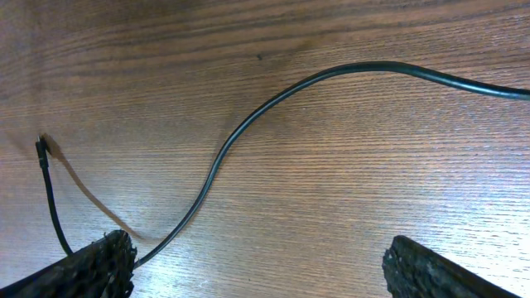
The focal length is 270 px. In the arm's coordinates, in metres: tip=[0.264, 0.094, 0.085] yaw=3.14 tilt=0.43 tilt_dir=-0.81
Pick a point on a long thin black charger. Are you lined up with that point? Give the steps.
Long thin black charger: at (477, 87)
Where the gripper would land: (304, 183)
Error right in the picture ~ 0.094 m
Error up in the picture ~ 0.062 m
Picture right, in the arm's axes = (cos(yaw), sin(yaw)) = (cos(3.14), sin(3.14)) = (-1.000, 0.002)
Picture up, in the arm's axes = (-sin(yaw), cos(yaw)) = (-0.002, -1.000)
Move = error right * picture right + error up * picture up = 0.094 * (-1.000, 0.002) + 0.062 * (-0.002, -1.000) = (-0.094, -0.062) m
New position = tip + move = (0.264, 0.094) + (-0.094, -0.062) = (0.170, 0.032) m
Distance to move = sqrt((-0.094)**2 + (-0.062)**2) = 0.113 m
Lined up (within 0.02 m)? 0.113 >= 0.02, so no
